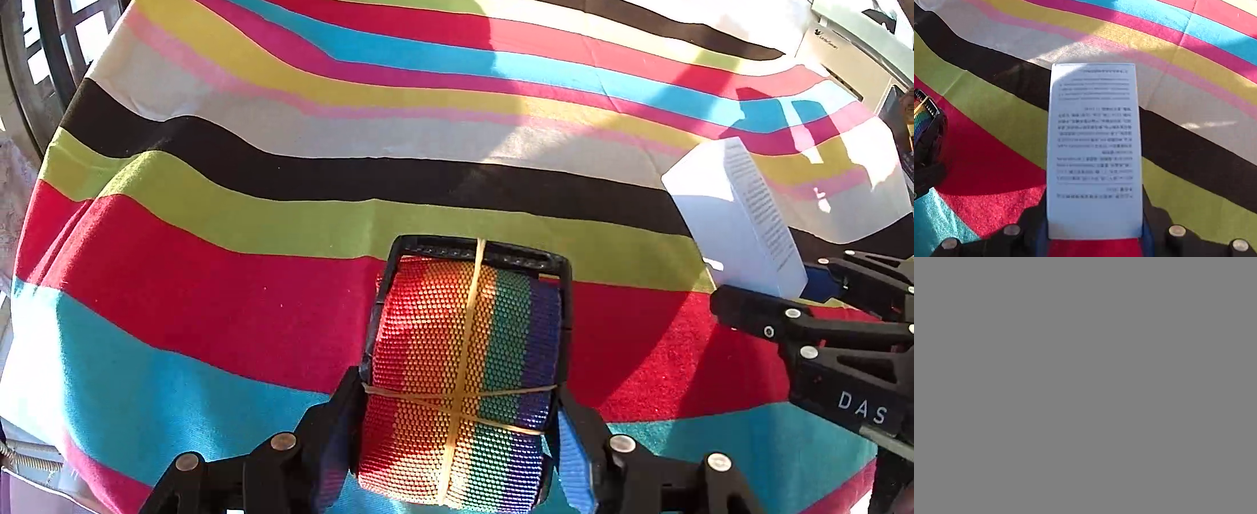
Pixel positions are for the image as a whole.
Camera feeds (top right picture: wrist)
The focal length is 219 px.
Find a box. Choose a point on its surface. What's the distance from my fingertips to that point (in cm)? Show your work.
Where the fingertips would meet: pixel (1097, 195), depth ≈ 12.9 cm
Box: pixel (1094, 153), depth ≈ 9.6 cm
Forward = object depth - fingertip depth = 9.6 - 12.9 = -3.3 cm
Right of the fingertips ≈ -0.2 cm
Down from the fingertips ≈ -2.8 cm
Total distance = sqrt(forward^2 + right^2 + down^2) = sqrt((-3.3)^2 + (-0.2)^2 + (-2.8)^2) = 4.3 cm
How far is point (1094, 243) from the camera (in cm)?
12.4
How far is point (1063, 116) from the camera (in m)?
0.099
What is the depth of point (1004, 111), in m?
0.178
